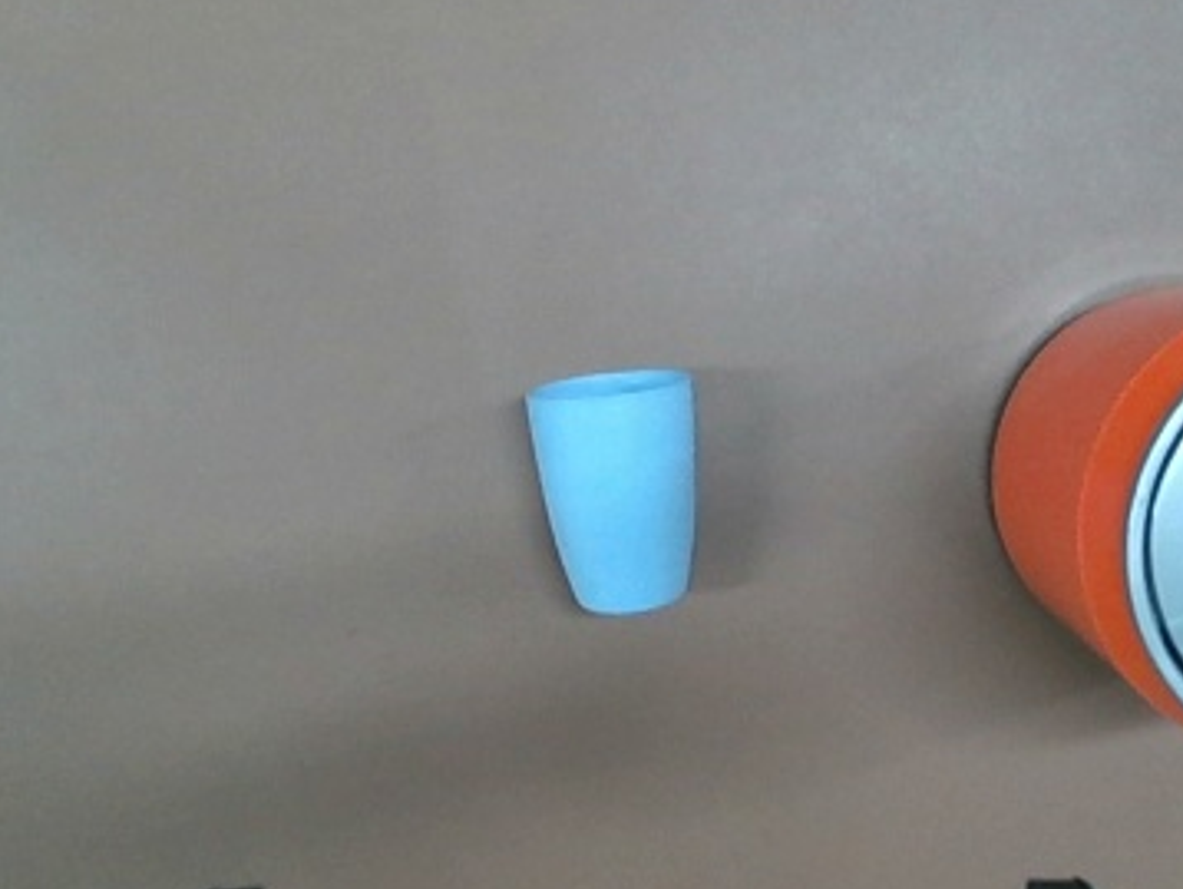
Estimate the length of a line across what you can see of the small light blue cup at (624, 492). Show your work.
Actual span ≈ 7.0 cm
Edges: (542, 495), (691, 490)
Apparent span = sqrt((691 - 542)^2 + (495 - 490)^2) = 149 px
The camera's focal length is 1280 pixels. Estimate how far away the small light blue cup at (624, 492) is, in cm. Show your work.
Distance = focal length * actual span / apparent span = 1280 * 7.0 / 149 = 60.1 cm
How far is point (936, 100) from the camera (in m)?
0.616
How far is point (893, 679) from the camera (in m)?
0.652
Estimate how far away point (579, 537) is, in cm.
59.6
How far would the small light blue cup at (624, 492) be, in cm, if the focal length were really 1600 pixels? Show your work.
Distance = focal length * actual span / apparent span = 1600 * 7.0 / 149 = 75.2 cm
